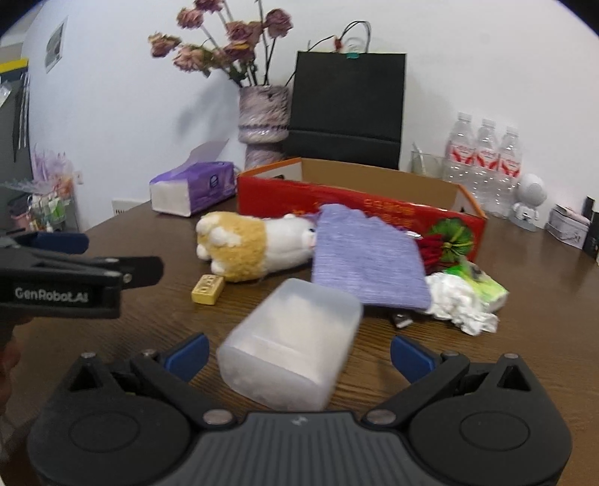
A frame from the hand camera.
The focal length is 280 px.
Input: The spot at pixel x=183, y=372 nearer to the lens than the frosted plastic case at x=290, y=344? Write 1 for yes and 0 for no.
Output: 1
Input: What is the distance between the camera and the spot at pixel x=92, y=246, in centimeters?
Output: The spot at pixel x=92, y=246 lies at roughly 33.9 centimeters from the camera.
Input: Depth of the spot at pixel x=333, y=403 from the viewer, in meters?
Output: The camera sees the spot at pixel x=333, y=403 at a depth of 0.159 meters.
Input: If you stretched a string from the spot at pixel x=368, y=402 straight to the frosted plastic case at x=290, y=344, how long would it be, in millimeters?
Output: The Euclidean distance from the spot at pixel x=368, y=402 to the frosted plastic case at x=290, y=344 measures 65 millimeters.
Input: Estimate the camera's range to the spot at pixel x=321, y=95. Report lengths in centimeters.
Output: The spot at pixel x=321, y=95 lies at roughly 53.2 centimeters from the camera.
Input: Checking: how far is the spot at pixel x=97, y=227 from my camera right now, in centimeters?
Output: Seen from the camera, the spot at pixel x=97, y=227 lies at a depth of 41.2 centimeters.
